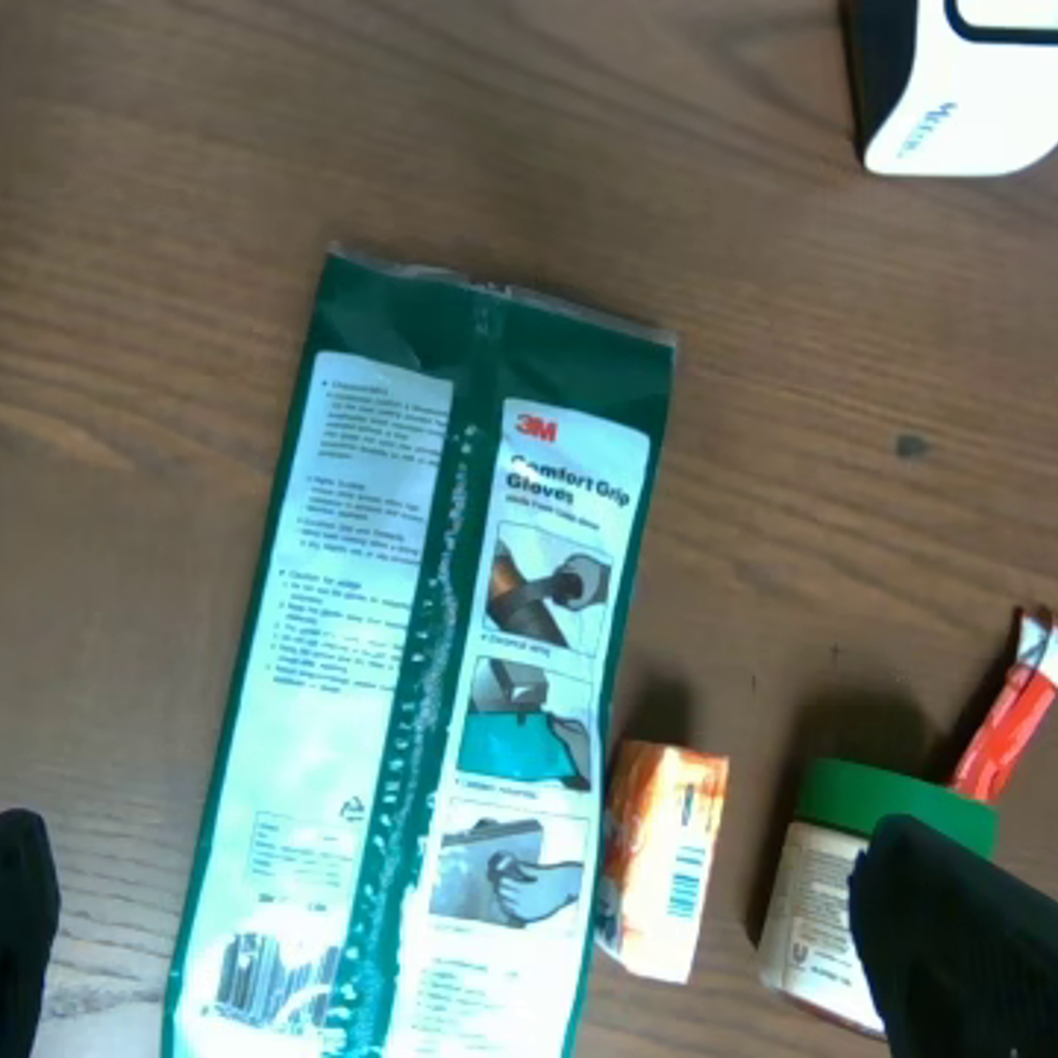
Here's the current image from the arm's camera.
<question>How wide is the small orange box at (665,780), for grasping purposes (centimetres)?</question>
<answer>3.4</answer>
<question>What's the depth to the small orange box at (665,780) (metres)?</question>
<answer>0.322</answer>
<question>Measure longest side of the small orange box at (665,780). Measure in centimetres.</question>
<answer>7.5</answer>
